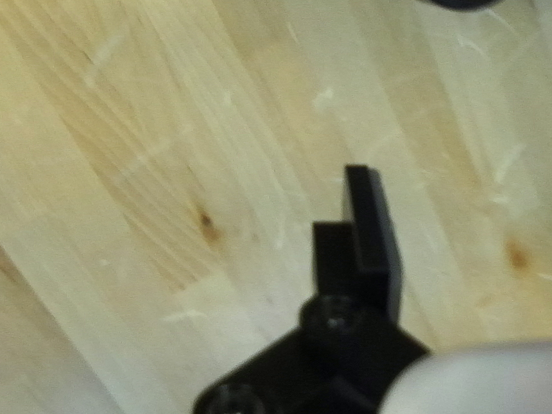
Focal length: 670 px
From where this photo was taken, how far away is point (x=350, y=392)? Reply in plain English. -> It's 10.8 cm away.
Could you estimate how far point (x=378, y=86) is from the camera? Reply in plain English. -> 32.6 cm.
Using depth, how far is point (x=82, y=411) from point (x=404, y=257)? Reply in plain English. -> It comes to 19.0 cm.
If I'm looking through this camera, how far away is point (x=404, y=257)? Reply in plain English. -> I'd estimate 36.4 cm.
